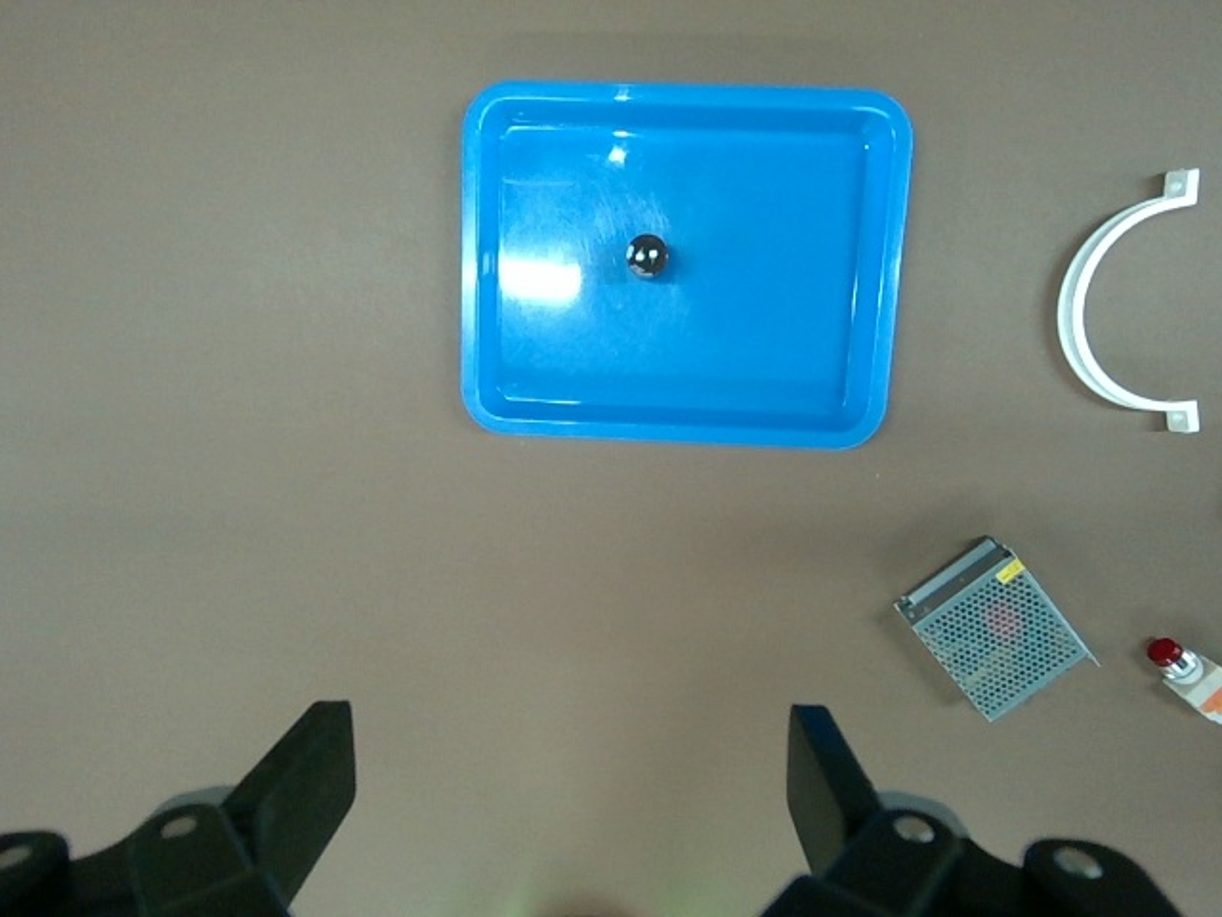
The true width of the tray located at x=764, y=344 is 33cm.
